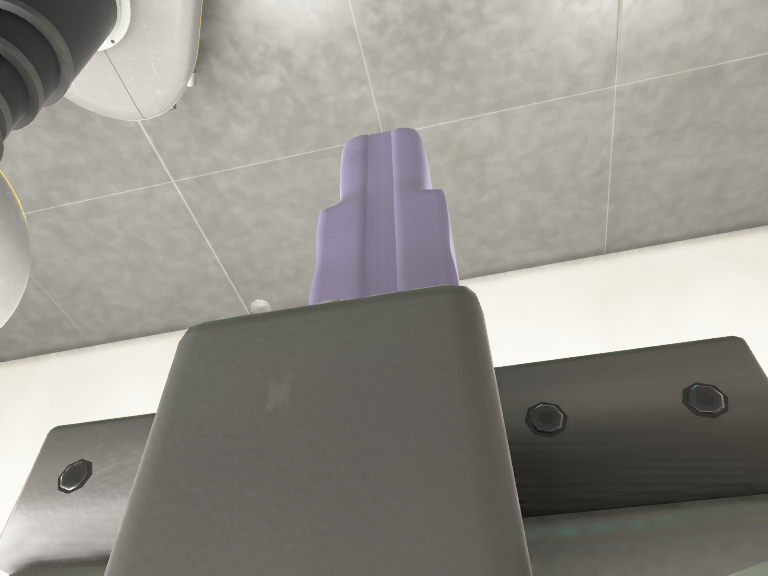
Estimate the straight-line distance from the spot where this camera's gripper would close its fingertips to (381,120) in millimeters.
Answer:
1406

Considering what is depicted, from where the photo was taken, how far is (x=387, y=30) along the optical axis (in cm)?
134.2

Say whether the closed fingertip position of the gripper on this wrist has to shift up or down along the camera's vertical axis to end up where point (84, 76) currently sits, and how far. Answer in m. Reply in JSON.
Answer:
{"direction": "up", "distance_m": 0.385}

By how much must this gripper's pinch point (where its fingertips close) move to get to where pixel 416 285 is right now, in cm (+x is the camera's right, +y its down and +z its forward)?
(0.4, 2.9, -5.3)

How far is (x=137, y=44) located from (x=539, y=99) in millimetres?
943

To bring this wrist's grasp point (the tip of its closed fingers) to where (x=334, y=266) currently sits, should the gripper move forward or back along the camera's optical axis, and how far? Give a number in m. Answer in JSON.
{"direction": "back", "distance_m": 0.044}

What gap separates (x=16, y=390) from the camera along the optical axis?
2016 mm

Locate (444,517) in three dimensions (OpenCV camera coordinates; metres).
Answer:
(0.004, 0.016, 0.040)

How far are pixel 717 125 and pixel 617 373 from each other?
5.780 feet

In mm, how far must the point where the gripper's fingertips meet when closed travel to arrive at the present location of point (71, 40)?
915

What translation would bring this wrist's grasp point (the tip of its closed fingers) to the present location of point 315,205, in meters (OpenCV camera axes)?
(-0.201, -0.211, 1.530)

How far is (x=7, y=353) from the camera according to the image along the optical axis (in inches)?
82.98

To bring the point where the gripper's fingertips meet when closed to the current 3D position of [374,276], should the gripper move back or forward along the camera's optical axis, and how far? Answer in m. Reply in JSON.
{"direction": "back", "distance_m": 0.048}

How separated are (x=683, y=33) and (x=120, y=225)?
62.44 inches

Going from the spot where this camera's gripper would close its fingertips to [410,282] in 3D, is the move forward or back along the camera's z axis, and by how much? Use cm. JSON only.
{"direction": "back", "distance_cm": 5.3}

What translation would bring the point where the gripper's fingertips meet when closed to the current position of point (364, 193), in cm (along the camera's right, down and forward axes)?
(-0.6, 0.9, -2.9)

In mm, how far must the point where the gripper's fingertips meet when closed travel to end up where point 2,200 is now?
546

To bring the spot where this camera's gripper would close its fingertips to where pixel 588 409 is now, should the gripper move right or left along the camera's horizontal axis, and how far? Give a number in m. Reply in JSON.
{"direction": "right", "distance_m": 0.022}

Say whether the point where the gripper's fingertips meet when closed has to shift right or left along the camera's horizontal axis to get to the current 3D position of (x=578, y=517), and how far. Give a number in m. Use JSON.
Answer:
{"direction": "right", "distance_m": 0.018}

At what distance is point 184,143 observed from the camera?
1.531 meters
